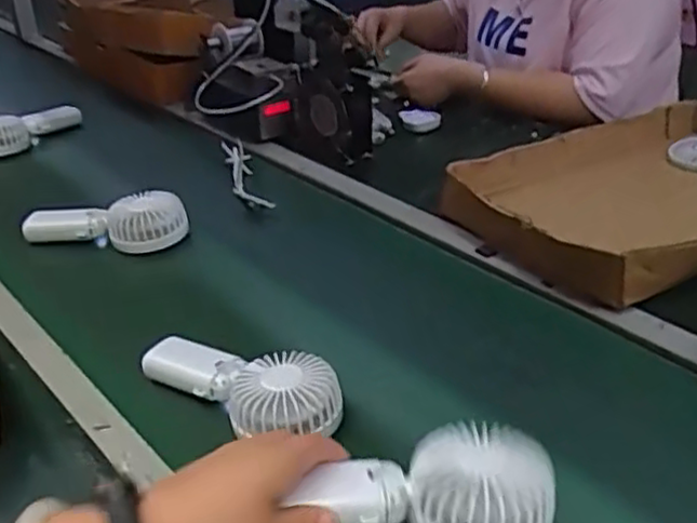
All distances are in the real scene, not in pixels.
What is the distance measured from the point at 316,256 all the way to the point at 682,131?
59.0cm

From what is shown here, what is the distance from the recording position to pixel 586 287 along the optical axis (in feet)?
2.458

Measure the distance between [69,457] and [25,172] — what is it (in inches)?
22.27

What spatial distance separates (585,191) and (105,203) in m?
0.607

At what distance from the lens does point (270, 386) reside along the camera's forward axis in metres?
0.601

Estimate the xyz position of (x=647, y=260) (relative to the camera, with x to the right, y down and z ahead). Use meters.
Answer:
(0.286, -0.001, 0.723)

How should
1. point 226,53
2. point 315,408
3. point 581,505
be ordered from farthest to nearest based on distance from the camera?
point 226,53, point 315,408, point 581,505

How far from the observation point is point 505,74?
121.7 centimetres

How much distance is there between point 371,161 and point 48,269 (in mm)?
466

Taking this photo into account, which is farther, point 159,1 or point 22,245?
point 159,1

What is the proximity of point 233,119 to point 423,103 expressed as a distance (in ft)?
1.090

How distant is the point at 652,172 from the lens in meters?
1.023

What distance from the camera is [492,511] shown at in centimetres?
42.9

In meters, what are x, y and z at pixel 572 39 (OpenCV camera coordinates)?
(0.356, -0.353, 1.206)

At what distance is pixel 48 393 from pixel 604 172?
0.743 m

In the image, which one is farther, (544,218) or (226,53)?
(226,53)

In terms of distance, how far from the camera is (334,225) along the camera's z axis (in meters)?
0.942

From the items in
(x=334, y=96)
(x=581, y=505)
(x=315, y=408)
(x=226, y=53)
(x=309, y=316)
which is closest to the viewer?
(x=581, y=505)

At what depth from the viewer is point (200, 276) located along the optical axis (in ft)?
2.918

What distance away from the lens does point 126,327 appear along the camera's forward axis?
1.082 meters

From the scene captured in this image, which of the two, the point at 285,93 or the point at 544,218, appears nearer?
the point at 544,218

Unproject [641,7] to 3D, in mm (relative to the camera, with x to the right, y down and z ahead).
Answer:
(436, -379, 1126)

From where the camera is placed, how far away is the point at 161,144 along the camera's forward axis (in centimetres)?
107.1
